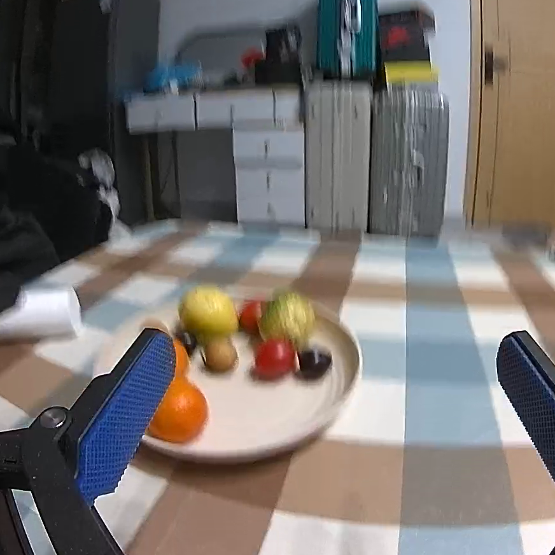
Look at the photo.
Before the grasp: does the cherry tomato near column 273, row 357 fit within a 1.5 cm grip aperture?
No.
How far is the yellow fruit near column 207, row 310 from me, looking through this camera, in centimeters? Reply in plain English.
Seen from the camera, the yellow fruit near column 207, row 310 lies at a depth of 28.9 cm.
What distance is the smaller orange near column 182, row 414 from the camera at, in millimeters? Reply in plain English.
From where the picture was taken, the smaller orange near column 182, row 414 is about 191 mm away.
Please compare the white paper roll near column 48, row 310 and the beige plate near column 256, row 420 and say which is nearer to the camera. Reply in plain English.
In the depth comparison of the white paper roll near column 48, row 310 and the beige plate near column 256, row 420, the closer one is the beige plate.
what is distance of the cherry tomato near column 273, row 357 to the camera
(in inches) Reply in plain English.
The cherry tomato near column 273, row 357 lies at roughly 10.2 in from the camera.
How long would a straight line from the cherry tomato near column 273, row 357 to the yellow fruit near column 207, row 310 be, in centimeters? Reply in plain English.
The cherry tomato near column 273, row 357 and the yellow fruit near column 207, row 310 are 7.0 cm apart.
